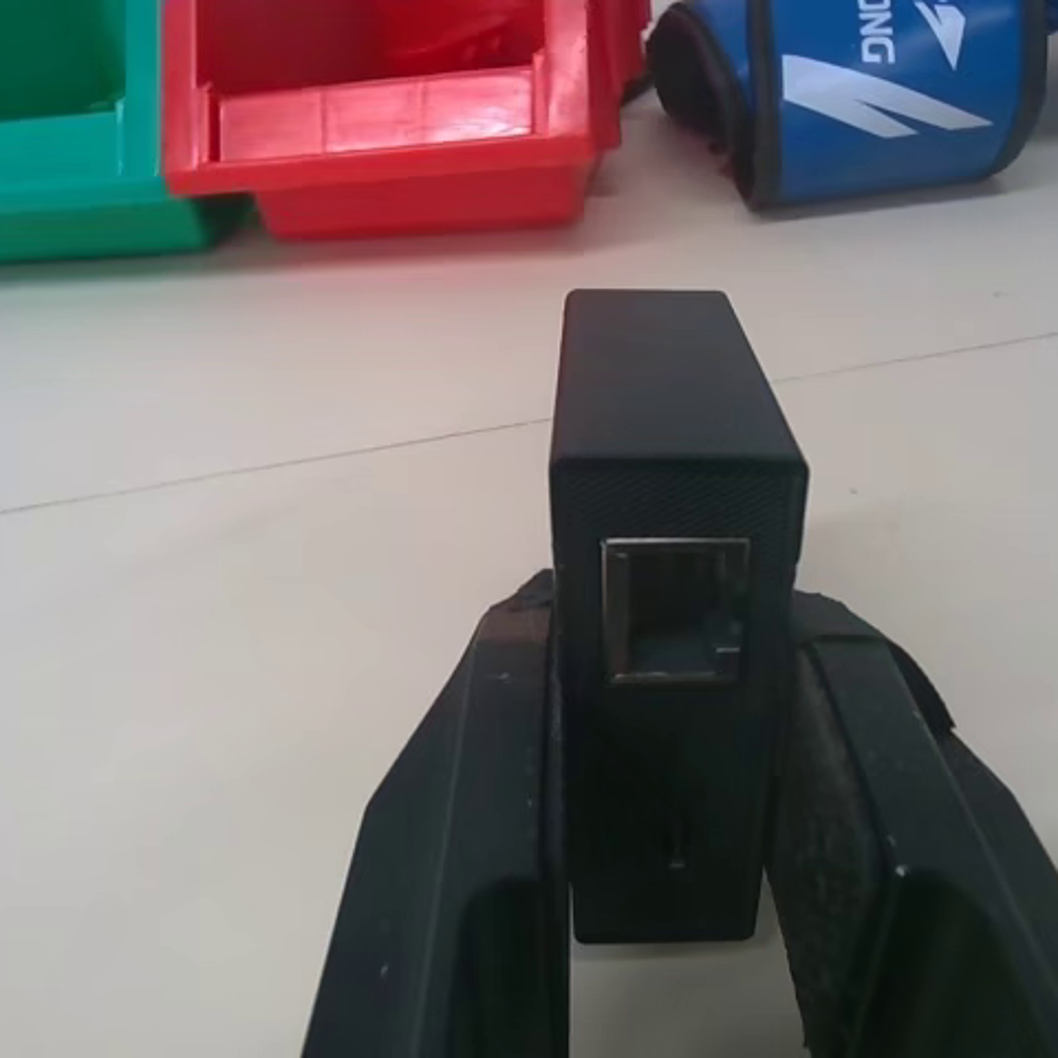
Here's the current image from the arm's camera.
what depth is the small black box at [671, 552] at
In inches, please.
2.8
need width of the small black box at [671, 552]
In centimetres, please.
1.9
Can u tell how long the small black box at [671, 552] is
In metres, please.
0.072
